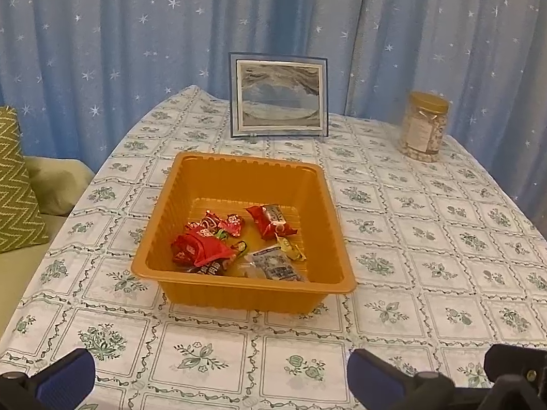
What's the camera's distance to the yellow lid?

27.3 in

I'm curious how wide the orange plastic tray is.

8.5 in

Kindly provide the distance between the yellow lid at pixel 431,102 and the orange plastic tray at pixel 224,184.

20.3 in

